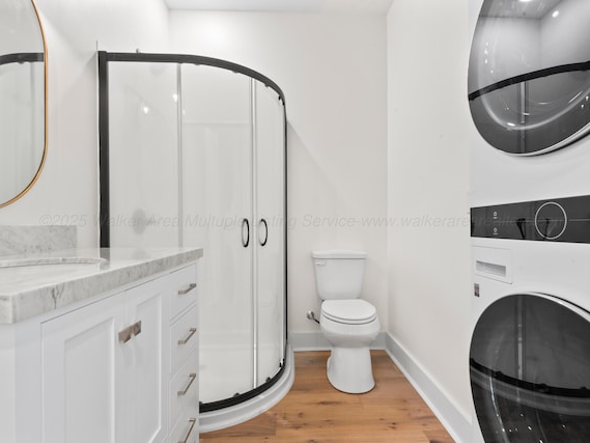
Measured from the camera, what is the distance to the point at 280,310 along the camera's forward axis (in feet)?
6.58

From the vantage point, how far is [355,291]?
7.30 ft

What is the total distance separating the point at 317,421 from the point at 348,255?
1043mm

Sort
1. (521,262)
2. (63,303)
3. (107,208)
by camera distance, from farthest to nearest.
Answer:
(107,208) > (521,262) > (63,303)

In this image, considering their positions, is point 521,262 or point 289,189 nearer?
point 521,262

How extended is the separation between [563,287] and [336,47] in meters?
2.37

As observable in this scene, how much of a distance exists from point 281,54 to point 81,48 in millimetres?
1389

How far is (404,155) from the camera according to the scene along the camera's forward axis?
6.83ft

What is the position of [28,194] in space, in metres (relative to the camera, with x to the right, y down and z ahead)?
(-0.94, -0.10, 1.12)

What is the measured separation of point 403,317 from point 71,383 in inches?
76.1

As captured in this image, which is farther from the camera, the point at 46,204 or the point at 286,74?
the point at 286,74

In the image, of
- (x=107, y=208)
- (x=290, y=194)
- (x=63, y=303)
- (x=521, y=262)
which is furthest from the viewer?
(x=290, y=194)

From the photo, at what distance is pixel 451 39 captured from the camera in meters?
1.48

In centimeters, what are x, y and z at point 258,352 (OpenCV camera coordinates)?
(-20, 74, 176)

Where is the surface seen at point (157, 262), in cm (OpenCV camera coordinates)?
(-37, 11, 84)

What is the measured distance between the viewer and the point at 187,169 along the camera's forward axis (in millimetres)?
1628

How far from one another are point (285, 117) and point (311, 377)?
177cm

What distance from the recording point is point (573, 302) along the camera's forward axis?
0.56m

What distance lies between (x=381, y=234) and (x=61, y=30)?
7.11 ft

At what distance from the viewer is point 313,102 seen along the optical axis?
2.40 m

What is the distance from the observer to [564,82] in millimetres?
563

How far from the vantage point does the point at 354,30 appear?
7.89 ft

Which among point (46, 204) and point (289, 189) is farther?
point (289, 189)
